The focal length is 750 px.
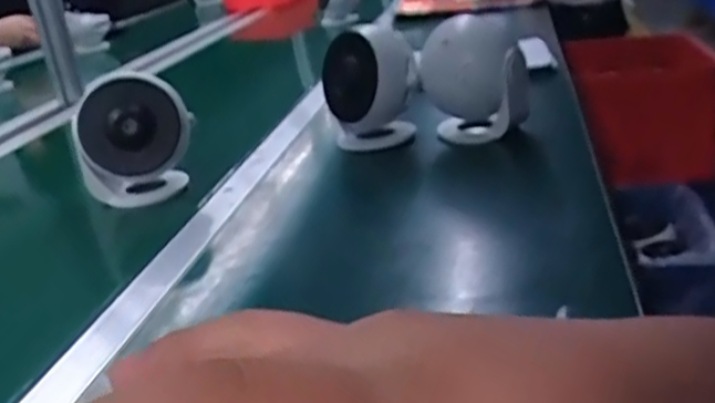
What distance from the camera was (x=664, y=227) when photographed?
1.63 metres

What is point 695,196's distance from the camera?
1.62m

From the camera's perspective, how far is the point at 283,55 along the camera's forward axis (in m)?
2.40

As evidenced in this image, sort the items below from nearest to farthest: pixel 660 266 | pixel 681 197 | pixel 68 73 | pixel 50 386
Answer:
pixel 50 386
pixel 68 73
pixel 660 266
pixel 681 197

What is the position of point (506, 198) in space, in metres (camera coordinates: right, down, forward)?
(0.146, -0.003, 0.736)

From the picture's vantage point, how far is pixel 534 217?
0.70 m

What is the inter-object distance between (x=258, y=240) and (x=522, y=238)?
23.8 cm

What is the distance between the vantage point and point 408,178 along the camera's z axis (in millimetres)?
828

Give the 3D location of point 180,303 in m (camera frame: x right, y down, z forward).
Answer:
(-0.137, 0.079, 0.581)

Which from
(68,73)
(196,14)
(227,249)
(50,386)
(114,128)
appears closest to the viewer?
(50,386)

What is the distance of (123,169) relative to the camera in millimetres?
778

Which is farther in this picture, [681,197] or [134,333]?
[681,197]

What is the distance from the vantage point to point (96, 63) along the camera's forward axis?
1.94 metres

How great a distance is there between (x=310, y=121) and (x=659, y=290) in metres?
0.86

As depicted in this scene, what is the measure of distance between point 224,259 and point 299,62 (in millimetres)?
1837

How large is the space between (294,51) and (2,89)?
1.07m

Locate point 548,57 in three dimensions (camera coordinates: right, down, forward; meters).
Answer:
(0.270, -0.204, 1.060)

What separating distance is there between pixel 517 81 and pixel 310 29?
1588 millimetres

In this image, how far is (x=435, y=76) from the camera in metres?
0.79

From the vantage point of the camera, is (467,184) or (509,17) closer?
(467,184)

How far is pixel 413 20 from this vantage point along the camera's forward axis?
6.281 feet

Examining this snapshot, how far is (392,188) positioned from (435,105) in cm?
10.2

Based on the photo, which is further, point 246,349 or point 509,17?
point 509,17
